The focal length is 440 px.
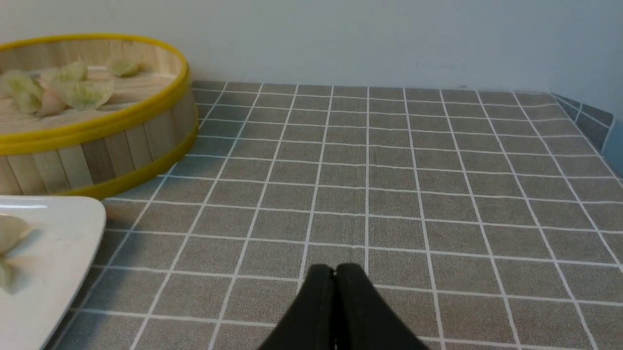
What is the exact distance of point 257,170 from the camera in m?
0.438

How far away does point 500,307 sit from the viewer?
1.000 feet

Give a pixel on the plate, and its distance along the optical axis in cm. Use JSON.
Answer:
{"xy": [58, 243], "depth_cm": 33.7}

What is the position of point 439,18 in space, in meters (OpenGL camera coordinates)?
(0.145, 0.202, -0.543)

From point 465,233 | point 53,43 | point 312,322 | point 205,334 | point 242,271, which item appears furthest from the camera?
point 53,43

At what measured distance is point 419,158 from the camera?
0.459 meters

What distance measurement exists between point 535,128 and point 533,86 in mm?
105

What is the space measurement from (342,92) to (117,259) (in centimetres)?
35.9

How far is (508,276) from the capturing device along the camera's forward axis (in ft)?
1.076

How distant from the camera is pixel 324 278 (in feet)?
0.340

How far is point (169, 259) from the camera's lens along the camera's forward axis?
33.9cm

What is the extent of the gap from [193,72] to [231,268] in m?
0.367

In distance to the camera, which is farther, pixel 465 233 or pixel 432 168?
pixel 432 168

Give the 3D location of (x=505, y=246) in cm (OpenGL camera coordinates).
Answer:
(14.7, -5.1, -35.4)

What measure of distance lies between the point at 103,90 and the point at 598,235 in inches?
19.45

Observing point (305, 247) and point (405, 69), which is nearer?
point (305, 247)

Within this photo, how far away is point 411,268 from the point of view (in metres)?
0.334

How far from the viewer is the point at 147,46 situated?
0.528 metres
